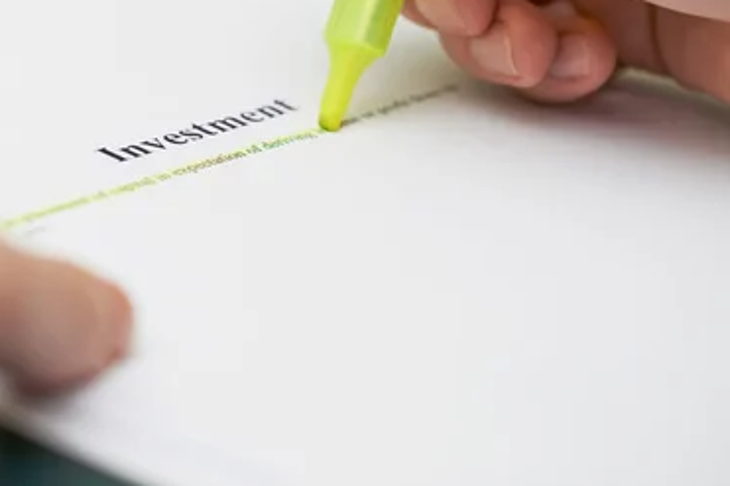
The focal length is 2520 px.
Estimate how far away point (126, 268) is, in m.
0.455
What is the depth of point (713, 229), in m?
0.483
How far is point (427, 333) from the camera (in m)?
0.445
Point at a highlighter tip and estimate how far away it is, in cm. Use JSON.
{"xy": [343, 85], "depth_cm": 50.8}
